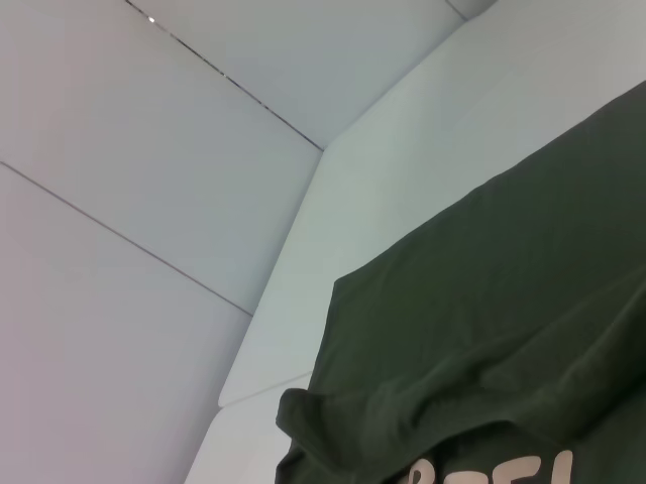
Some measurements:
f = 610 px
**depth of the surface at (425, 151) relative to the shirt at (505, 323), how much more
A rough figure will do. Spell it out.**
Three hundred thirty-eight millimetres

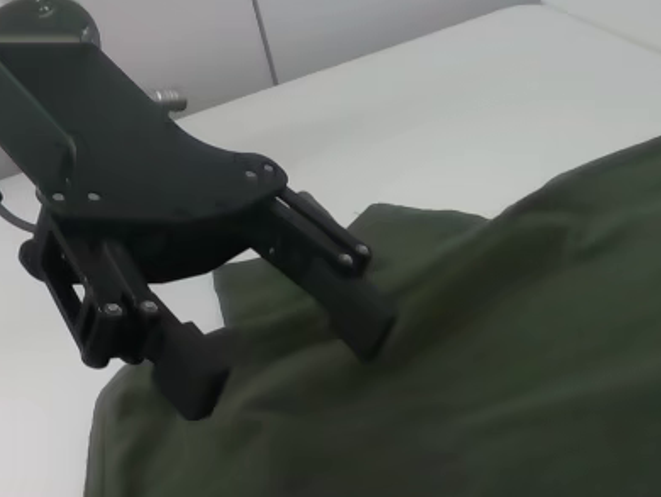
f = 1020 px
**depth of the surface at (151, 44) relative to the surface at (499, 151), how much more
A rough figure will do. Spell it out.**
One hundred seventy-five millimetres

